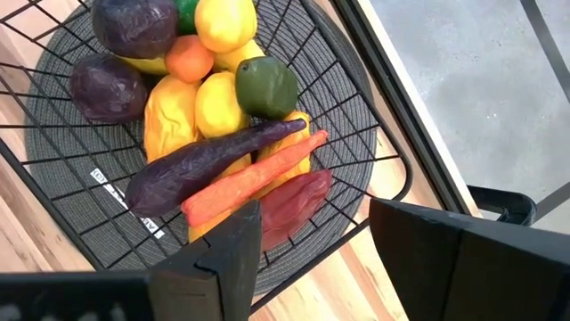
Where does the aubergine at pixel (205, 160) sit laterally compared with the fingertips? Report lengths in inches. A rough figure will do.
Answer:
Approximately 3 in to the left.
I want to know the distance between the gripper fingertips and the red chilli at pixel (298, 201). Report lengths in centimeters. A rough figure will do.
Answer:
Around 15 cm, I'd say.
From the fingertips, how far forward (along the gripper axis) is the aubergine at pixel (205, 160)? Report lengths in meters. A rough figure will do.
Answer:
Approx. 0.12 m.
